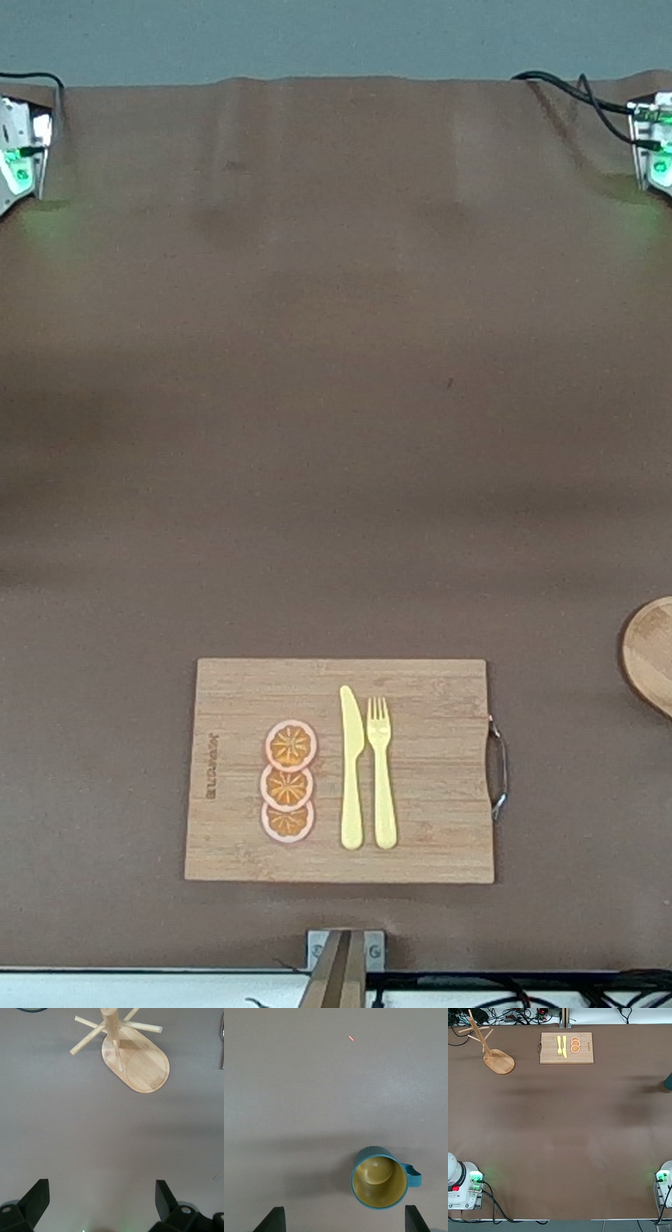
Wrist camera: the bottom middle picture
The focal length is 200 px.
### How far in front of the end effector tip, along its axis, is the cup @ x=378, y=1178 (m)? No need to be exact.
0.21 metres from the fingertips.

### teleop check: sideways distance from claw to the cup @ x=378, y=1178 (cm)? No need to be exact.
5 centimetres right, roughly.

